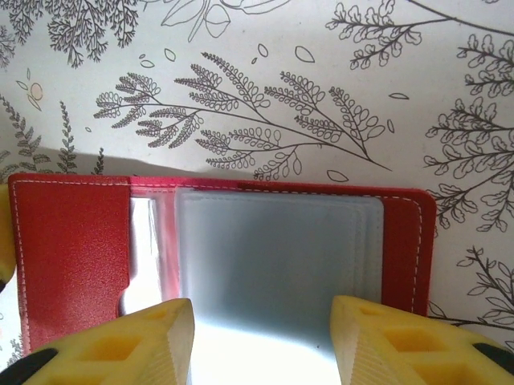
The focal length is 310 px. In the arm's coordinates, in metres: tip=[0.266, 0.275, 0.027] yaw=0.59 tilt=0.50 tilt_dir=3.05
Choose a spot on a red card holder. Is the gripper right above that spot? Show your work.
Red card holder: pixel (70, 218)
Spot straight below the gripper: (273, 298)
Error right in the image ≈ -0.083 m
Error up in the image ≈ 0.022 m
Image right, in the arm's axes = (cos(yaw), sin(yaw)) = (cos(0.59), sin(0.59)) = (0.831, 0.556)
Image up, in the arm's axes = (-sin(yaw), cos(yaw)) = (-0.556, 0.831)
Move = error right × image right + error up × image up = -0.083 × (0.831, 0.556) + 0.022 × (-0.556, 0.831) = (-0.081, -0.028) m
Goal = tip + move = (0.266, 0.275) + (-0.081, -0.028) = (0.185, 0.247) m
Distance to move = √((-0.081)² + (-0.028)²) = 0.086 m
Lined up (within 0.02 m)? 0.086 ≥ 0.02, so no
